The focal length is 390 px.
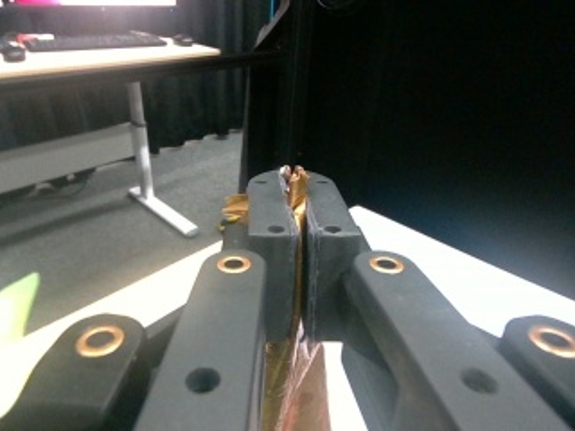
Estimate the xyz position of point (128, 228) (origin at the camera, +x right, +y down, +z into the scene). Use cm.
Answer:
(-68.8, 5.8, 164.4)

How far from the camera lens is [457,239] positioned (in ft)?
3.601

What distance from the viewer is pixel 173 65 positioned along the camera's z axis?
3.534 ft

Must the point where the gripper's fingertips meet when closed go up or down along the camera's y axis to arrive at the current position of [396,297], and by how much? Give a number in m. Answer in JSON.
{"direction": "down", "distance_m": 0.018}

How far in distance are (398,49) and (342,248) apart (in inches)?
44.25

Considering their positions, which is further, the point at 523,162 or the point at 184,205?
the point at 184,205

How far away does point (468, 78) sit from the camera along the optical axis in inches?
37.88

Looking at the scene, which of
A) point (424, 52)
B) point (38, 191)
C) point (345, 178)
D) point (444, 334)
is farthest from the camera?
point (38, 191)

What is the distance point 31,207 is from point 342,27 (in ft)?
5.099

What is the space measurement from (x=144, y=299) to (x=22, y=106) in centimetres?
168.2

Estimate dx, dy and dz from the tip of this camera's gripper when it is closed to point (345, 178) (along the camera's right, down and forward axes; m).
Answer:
(0.197, -0.120, 1.226)

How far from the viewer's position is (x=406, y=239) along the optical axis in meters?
0.520

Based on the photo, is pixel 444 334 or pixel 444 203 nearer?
pixel 444 334

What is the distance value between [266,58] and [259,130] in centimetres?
27.9

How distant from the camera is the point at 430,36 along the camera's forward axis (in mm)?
998

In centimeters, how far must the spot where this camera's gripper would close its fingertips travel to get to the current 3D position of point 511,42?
98.6

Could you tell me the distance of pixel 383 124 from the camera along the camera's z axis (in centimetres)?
117.2

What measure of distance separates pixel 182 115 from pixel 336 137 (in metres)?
1.327

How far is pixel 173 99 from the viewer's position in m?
2.220

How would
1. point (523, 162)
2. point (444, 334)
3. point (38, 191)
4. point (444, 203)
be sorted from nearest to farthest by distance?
point (444, 334) < point (523, 162) < point (444, 203) < point (38, 191)

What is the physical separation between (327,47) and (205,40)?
1.169 m

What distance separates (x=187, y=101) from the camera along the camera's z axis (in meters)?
2.305

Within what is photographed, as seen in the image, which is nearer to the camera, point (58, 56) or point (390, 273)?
point (390, 273)

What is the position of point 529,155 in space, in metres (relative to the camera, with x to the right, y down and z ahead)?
(0.545, -0.136, 0.914)

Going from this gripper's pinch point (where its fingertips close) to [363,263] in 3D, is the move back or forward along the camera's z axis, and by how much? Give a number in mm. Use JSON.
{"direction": "back", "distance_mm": 30}

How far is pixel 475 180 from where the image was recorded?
1.017m

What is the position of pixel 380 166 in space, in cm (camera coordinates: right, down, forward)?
(28.2, -15.2, 122.0)
